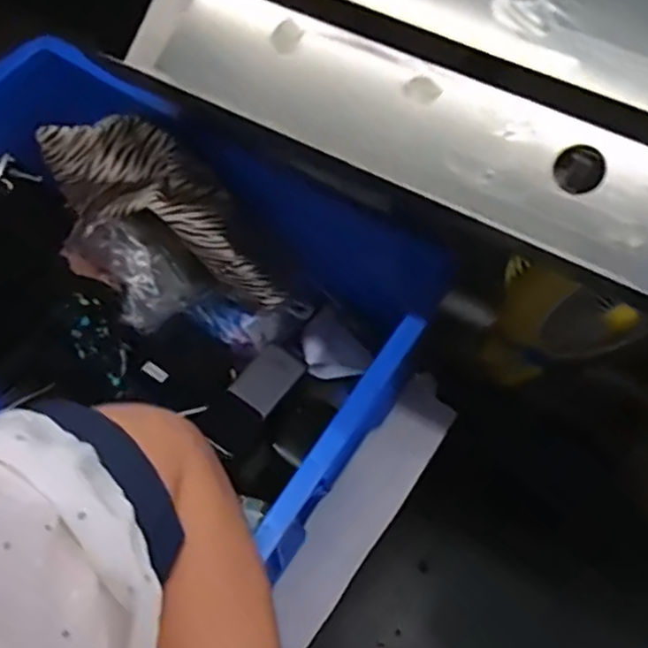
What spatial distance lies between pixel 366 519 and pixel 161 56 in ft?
1.571

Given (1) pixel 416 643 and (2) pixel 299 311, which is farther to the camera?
(1) pixel 416 643

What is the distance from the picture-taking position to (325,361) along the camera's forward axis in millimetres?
726

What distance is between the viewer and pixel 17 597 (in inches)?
7.81

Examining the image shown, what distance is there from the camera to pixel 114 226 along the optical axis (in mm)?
637

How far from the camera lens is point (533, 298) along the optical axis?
0.733 metres

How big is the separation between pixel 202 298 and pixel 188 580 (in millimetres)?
422

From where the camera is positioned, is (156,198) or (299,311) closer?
(156,198)

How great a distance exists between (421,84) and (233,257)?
227 mm

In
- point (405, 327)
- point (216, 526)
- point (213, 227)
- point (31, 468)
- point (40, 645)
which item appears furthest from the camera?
point (213, 227)

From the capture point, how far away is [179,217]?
610 millimetres

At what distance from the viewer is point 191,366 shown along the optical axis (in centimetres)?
67.6

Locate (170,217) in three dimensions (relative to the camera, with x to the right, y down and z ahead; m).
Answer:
(-0.138, -0.095, 0.607)

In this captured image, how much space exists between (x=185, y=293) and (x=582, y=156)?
1.249 feet

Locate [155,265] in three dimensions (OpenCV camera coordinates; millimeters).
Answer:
(-161, -56, 646)

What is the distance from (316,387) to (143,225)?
23.7 centimetres

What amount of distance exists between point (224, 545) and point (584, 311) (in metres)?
0.558

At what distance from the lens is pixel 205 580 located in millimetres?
295

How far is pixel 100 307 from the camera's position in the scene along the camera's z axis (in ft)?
2.145

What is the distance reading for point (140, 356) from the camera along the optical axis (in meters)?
0.662

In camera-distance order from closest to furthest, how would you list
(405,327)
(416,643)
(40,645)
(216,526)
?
1. (40,645)
2. (216,526)
3. (405,327)
4. (416,643)

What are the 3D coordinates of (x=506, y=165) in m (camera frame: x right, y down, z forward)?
(0.145, -0.126, 0.539)
